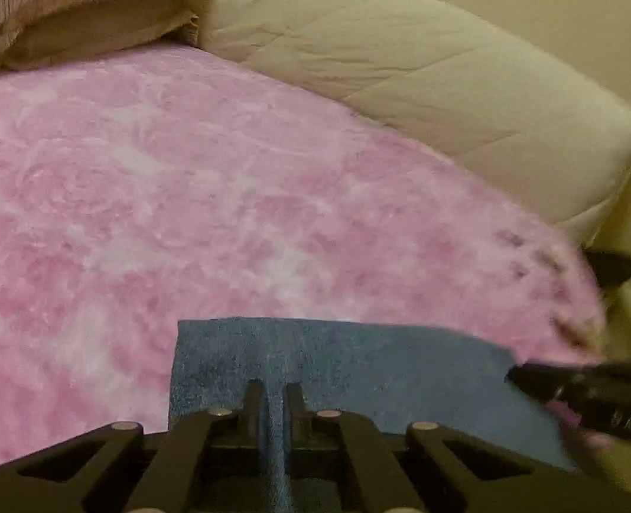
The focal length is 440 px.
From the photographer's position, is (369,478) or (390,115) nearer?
(369,478)

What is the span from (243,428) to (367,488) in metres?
0.040

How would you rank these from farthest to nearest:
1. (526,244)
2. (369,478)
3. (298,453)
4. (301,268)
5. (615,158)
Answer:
1. (615,158)
2. (526,244)
3. (301,268)
4. (298,453)
5. (369,478)

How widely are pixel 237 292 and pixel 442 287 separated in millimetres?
191

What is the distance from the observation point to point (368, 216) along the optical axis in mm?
449

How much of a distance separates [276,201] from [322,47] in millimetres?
446

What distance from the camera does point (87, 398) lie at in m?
0.191

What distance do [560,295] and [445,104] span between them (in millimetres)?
369

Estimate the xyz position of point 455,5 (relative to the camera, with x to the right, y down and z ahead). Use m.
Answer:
(0.287, -0.502, 0.749)

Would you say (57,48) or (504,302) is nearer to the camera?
(504,302)

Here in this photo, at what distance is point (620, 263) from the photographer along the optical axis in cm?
65.3

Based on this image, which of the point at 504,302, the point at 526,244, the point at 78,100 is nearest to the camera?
the point at 504,302

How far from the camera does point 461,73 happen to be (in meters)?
0.656

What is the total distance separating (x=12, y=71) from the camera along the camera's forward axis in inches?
18.75

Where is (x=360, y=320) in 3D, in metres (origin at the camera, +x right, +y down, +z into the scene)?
(0.033, 0.046, 0.317)

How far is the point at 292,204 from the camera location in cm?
41.9

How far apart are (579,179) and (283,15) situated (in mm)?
587

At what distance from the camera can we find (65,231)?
11.17 inches

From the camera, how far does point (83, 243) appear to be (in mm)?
282

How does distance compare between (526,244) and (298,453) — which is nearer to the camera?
(298,453)

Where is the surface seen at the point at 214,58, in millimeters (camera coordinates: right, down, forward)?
(-181, -376, 760)

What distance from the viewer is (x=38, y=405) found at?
17.6 cm

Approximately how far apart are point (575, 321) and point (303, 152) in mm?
372
